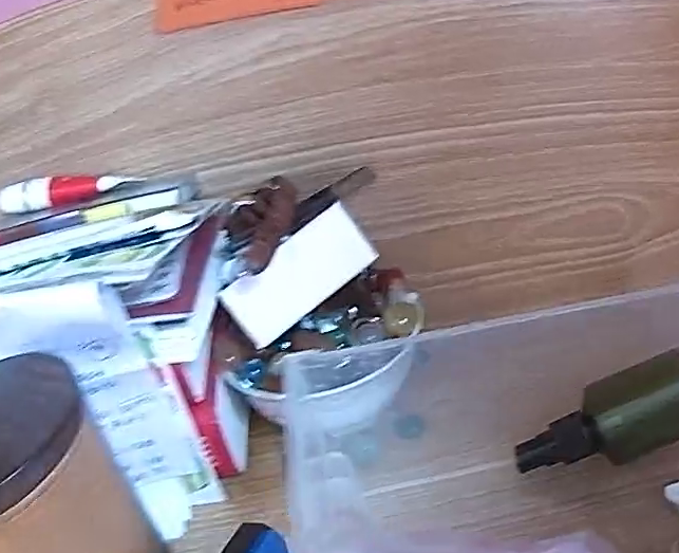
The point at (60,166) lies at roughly 35.3 centimetres from the camera.
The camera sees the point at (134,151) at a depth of 35.3 centimetres.
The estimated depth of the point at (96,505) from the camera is 22.3 centimetres.
